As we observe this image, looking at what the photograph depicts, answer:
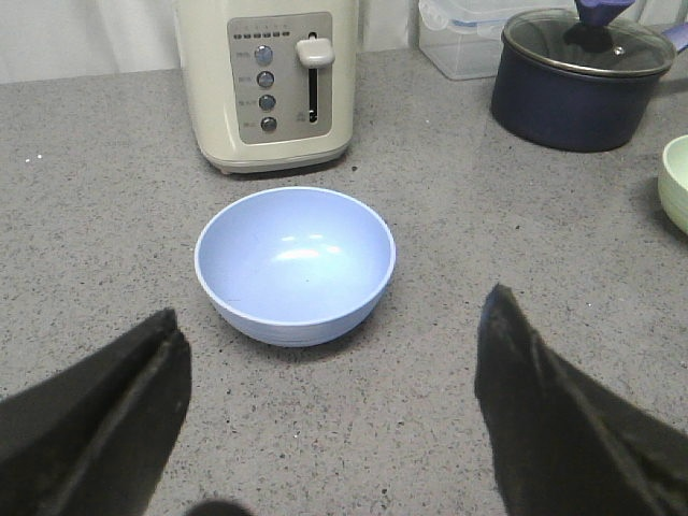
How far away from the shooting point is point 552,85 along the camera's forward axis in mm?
515

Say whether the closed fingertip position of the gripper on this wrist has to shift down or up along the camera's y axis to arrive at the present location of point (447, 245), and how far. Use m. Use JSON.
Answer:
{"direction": "up", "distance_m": 0.025}

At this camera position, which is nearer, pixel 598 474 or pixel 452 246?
pixel 598 474

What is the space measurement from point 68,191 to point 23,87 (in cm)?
23.1

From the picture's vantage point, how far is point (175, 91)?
2.064 feet

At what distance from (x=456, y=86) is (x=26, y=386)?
54.4cm

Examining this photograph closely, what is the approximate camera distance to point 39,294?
1.285 feet

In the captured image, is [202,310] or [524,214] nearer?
[202,310]

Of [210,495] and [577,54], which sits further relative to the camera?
[577,54]

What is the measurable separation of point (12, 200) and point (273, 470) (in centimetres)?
34.7

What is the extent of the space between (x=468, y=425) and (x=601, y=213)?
10.05 inches

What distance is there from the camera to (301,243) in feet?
1.358

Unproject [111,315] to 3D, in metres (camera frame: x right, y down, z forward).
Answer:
(-0.166, 0.056, 0.379)

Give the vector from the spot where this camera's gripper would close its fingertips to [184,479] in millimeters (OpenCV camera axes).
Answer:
(-88, 101, 179)

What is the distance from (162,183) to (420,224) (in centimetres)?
24.2

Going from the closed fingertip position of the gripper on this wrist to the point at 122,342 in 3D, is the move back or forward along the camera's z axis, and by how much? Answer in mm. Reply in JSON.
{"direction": "back", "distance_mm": 22}

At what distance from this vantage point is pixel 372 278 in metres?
0.371

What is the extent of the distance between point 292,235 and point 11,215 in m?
0.248

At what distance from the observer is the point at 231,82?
0.430 m

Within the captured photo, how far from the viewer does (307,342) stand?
329mm

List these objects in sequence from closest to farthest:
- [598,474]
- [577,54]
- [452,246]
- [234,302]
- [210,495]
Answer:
[598,474] < [210,495] < [234,302] < [452,246] < [577,54]

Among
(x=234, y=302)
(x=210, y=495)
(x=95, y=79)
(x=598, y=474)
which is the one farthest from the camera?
(x=95, y=79)

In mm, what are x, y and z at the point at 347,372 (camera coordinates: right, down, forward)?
(2, 90, 350)

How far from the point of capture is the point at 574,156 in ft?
1.795

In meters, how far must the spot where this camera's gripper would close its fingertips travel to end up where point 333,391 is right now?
0.232

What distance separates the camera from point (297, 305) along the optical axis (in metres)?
0.383

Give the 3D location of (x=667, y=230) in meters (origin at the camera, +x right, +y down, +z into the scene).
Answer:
(0.277, -0.005, 0.459)
